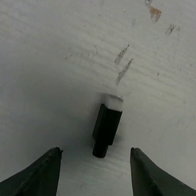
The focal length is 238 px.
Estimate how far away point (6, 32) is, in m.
0.13
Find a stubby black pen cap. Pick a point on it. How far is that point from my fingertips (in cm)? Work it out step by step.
Where the fingertips would meet: pixel (98, 151), depth ~ 14.8 cm
Stubby black pen cap: pixel (108, 128), depth ~ 14.7 cm
Ahead = object depth - fingertip depth = 14.7 - 14.8 = -0.1 cm
Right of the fingertips ~ 0.6 cm
Down from the fingertips ~ -1.5 cm
Straight-line distance = sqrt(ahead**2 + right**2 + down**2) = sqrt((-0.1)**2 + 0.6**2 + (-1.5)**2) = 1.6 cm
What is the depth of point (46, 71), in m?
0.14
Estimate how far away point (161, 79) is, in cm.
15.9
